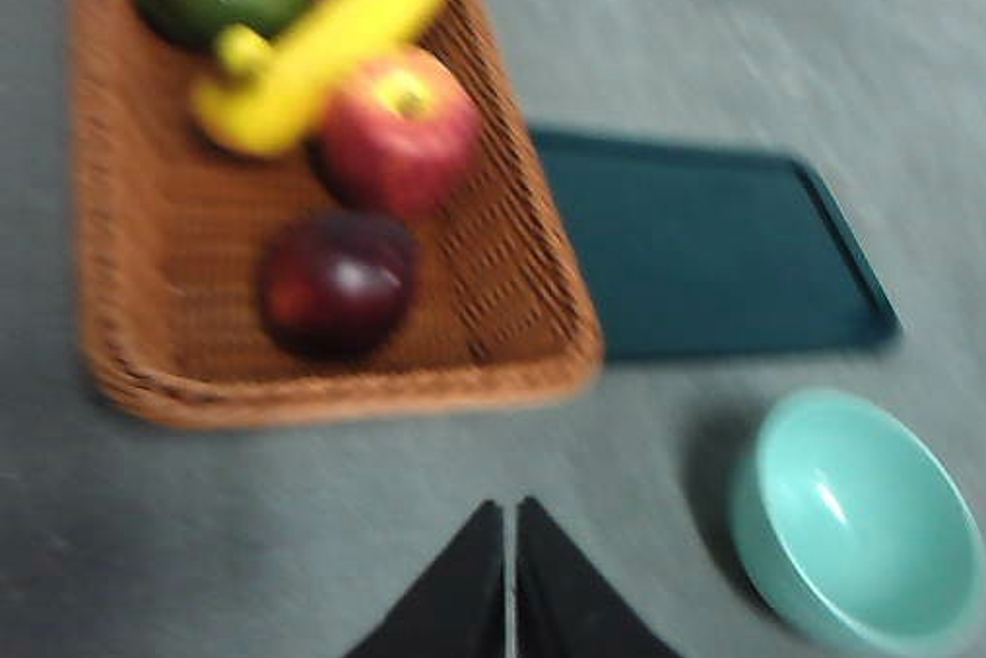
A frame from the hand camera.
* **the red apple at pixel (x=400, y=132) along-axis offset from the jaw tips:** 27.7 cm
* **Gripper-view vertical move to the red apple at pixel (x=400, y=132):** up
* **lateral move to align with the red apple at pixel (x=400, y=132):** left by 4.9 cm
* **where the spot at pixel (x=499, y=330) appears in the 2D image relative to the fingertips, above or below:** above
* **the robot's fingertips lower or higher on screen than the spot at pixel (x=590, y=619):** higher
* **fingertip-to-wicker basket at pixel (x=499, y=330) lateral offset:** left by 0.6 cm
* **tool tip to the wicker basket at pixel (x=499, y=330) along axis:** 26.3 cm
